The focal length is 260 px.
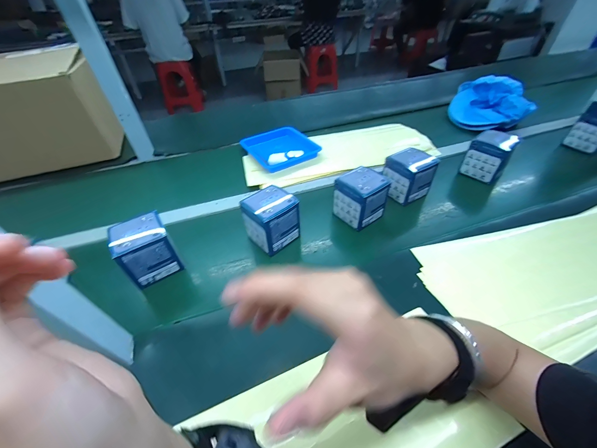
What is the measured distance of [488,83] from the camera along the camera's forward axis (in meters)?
0.855

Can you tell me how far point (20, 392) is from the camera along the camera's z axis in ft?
0.239

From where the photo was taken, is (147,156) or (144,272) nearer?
(144,272)

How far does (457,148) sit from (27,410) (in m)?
0.878

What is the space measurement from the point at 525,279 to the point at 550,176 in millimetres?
535

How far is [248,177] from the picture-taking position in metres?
0.664

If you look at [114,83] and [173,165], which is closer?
[114,83]

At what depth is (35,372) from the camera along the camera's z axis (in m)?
0.077

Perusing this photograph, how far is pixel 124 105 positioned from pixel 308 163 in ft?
1.603

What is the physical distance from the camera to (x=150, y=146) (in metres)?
0.743

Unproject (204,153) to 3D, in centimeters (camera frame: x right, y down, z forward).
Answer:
(-27.7, -20.6, 75.3)

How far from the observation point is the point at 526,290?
63.3cm

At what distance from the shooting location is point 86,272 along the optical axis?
19.16 inches

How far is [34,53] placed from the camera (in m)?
0.713

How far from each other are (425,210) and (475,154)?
19.5 centimetres

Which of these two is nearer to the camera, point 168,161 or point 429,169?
point 429,169

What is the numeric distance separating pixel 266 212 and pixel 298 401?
0.355 metres

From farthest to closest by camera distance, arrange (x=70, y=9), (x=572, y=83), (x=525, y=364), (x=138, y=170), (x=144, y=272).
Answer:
(x=572, y=83), (x=138, y=170), (x=70, y=9), (x=144, y=272), (x=525, y=364)

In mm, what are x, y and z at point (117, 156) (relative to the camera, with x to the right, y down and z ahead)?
(-533, -199, 751)

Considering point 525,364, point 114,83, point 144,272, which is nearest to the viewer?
point 525,364

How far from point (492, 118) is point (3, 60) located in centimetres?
140.3

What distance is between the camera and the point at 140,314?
1.756 feet

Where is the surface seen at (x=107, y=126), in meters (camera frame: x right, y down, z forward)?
(-0.536, -0.274, 0.716)
